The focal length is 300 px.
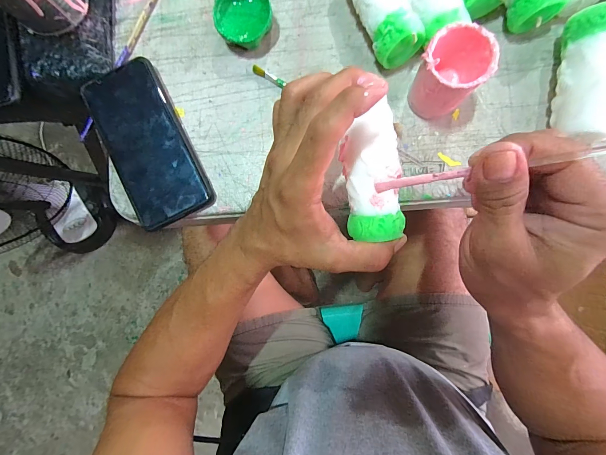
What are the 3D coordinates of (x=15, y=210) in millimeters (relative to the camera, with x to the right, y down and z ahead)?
(-840, -50, 863)

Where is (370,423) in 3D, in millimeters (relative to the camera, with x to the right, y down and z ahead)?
(63, 183, 277)

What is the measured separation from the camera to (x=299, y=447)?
9.78 inches

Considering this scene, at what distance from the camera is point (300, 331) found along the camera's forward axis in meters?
0.513

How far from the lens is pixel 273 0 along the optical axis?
301mm

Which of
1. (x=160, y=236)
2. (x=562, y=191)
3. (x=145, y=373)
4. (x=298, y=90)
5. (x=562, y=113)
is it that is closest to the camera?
(x=562, y=191)

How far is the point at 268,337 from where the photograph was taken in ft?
1.645

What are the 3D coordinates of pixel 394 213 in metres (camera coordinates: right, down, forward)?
(0.067, -0.010, 0.218)

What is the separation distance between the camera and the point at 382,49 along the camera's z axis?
259mm

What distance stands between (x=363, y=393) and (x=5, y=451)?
1573 millimetres

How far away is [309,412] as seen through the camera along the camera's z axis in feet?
0.975

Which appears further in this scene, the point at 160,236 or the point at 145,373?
the point at 160,236

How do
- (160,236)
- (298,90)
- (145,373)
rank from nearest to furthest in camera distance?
(298,90)
(145,373)
(160,236)

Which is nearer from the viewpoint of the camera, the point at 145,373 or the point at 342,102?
the point at 342,102

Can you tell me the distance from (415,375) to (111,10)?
1.708ft

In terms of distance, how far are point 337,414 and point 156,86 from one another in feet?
1.209

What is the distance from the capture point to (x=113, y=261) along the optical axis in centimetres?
106.3

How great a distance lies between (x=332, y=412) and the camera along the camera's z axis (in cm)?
29.6

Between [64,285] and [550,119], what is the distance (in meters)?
1.403

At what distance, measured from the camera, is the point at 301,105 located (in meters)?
0.201

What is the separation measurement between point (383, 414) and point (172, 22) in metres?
0.449

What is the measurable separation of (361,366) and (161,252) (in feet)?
3.038
